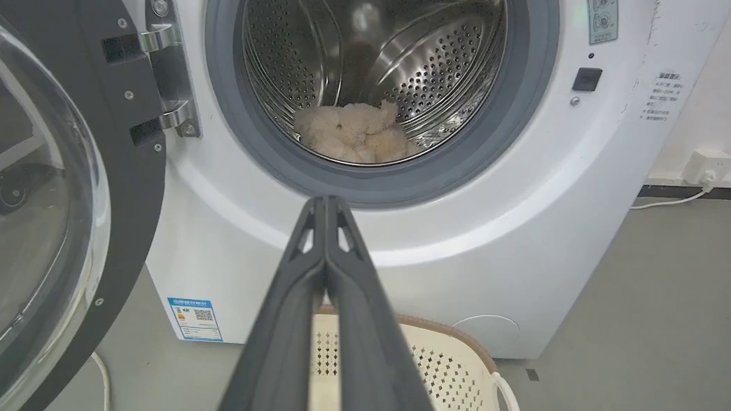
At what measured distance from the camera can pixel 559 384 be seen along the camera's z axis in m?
0.59

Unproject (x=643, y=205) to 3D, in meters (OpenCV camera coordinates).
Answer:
(0.786, 0.000, 1.008)

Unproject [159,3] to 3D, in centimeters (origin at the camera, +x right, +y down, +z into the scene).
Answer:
(-19.2, -18.8, 28.6)

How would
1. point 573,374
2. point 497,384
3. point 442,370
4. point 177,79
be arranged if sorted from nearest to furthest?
point 177,79
point 497,384
point 442,370
point 573,374

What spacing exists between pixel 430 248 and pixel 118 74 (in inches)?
15.23

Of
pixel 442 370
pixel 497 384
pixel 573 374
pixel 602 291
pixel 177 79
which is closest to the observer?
pixel 177 79

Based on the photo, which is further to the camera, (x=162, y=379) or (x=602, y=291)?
(x=602, y=291)

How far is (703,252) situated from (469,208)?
83.7 centimetres

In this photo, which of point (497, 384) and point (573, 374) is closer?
point (497, 384)

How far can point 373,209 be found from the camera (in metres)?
0.43

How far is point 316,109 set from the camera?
1.797 feet

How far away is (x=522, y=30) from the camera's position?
12.70 inches

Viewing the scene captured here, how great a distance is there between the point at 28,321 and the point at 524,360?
2.245 ft

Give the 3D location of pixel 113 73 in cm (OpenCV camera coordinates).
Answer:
(-20.7, -10.8, 25.2)

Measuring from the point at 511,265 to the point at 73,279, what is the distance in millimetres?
459

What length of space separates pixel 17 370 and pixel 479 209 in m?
0.44

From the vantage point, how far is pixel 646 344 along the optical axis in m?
0.66

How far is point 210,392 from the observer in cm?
53.7

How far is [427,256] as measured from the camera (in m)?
0.46

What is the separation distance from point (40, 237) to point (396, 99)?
1.670 feet

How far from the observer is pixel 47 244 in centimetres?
25.2

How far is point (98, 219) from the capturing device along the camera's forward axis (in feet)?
0.73

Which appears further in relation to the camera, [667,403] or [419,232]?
[667,403]
